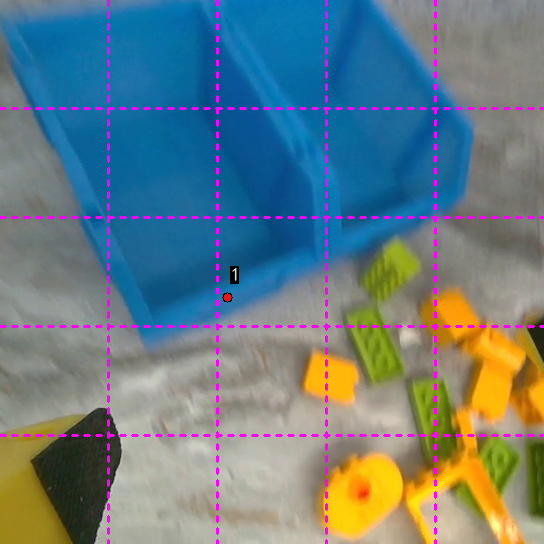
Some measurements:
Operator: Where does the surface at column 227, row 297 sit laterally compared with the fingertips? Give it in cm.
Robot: 7.3 centimeters left
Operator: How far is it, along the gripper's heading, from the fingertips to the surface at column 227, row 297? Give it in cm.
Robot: 21.3 centimeters
